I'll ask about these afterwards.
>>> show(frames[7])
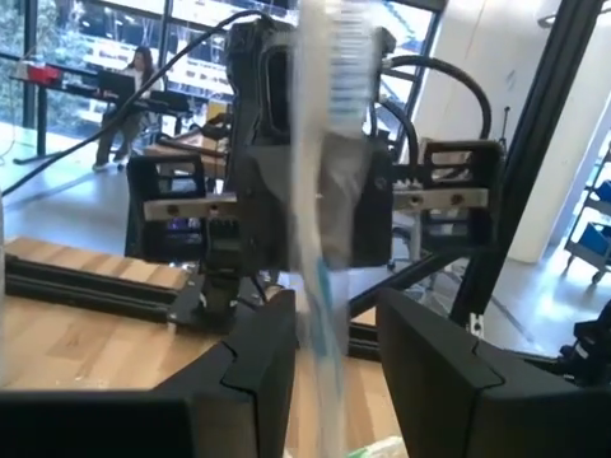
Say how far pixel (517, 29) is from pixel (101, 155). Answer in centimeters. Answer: 399 centimetres
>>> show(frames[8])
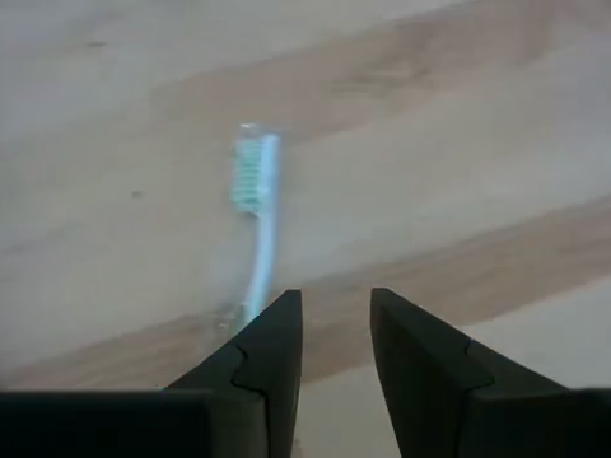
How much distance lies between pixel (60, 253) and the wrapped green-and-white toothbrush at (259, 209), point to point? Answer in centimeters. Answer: 8 centimetres
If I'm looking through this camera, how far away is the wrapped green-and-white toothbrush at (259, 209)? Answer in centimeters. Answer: 16 centimetres
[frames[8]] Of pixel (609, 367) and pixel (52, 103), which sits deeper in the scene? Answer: Pixel (52, 103)
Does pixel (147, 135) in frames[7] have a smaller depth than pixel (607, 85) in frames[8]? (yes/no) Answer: No
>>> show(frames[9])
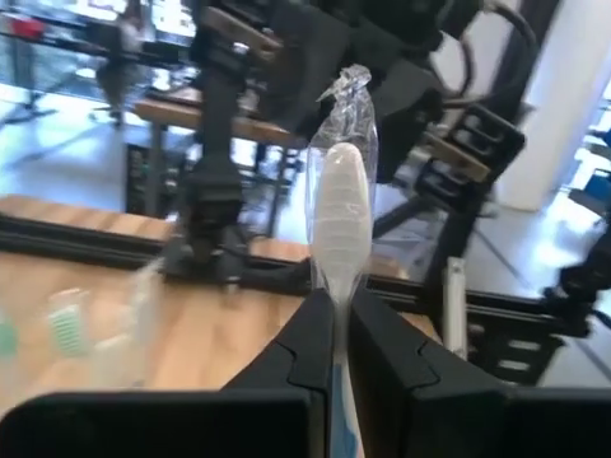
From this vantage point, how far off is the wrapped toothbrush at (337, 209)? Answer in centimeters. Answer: 10 centimetres
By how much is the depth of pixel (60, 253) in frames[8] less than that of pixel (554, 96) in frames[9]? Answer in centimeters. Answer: 346 centimetres
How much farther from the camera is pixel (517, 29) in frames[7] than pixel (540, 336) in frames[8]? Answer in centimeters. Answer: 352 centimetres
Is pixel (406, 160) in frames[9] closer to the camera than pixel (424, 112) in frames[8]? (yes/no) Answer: No
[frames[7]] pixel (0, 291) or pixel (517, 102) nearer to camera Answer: Pixel (0, 291)
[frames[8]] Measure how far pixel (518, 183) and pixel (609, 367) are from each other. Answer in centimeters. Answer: 7 centimetres
